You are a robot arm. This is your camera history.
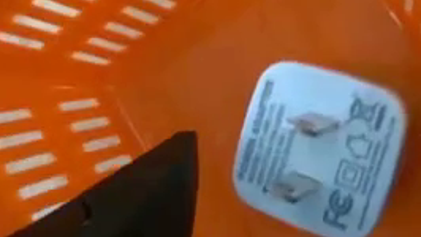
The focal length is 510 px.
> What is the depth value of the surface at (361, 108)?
The surface at (361, 108) lies at roughly 10.0 cm from the camera.
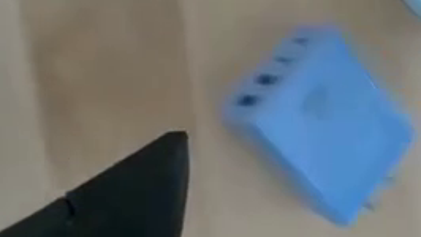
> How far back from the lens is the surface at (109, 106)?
The camera's distance to the surface at (109, 106) comes out to 16.7 cm.
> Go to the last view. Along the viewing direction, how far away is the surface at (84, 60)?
Along the camera's viewing axis, the surface at (84, 60) is 16.2 cm out.
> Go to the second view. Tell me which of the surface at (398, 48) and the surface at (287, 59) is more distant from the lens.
From the camera's viewpoint, the farther of the surface at (398, 48) and the surface at (287, 59) is the surface at (398, 48).
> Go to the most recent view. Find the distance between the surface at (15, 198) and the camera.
The depth of the surface at (15, 198) is 16.1 cm.
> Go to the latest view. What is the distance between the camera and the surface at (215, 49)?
Seen from the camera, the surface at (215, 49) lies at a depth of 17.7 cm.
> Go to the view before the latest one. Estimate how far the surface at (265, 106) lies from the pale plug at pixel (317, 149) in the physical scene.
distance from the pale plug at pixel (317, 149) to the surface at (265, 106) is roughly 1.4 cm
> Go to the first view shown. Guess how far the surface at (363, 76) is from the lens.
The range from the camera to the surface at (363, 76) is 13.6 cm.
